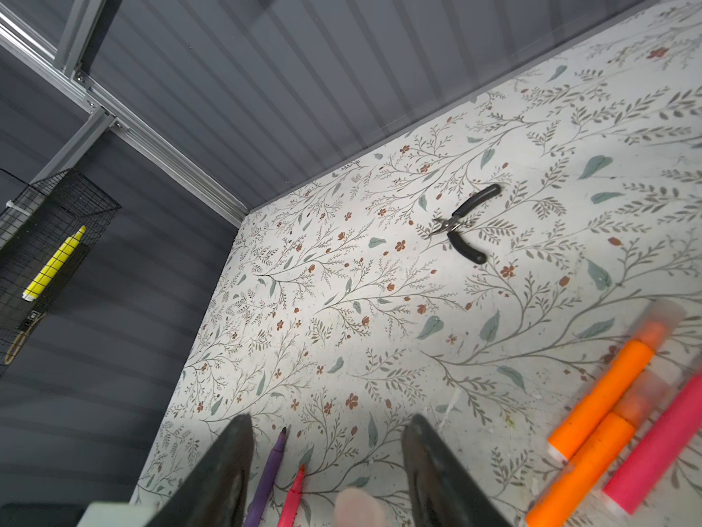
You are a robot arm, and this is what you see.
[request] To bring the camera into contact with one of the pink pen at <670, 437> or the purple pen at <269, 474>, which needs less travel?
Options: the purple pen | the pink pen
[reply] the pink pen
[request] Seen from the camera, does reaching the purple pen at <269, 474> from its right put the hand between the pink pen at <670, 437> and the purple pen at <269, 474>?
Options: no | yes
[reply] yes
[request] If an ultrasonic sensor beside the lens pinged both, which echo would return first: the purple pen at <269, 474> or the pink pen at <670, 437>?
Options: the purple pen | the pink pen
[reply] the pink pen
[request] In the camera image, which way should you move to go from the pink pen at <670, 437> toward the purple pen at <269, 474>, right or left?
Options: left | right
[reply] left
